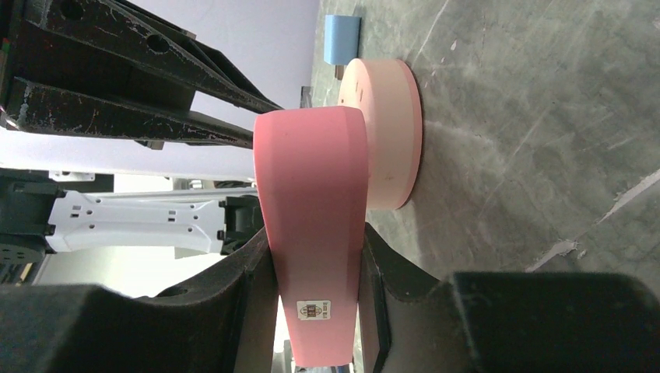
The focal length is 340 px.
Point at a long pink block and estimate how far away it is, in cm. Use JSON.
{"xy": [310, 140], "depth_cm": 9.2}
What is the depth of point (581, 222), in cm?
9.6
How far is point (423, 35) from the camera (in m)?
0.186
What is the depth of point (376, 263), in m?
0.094
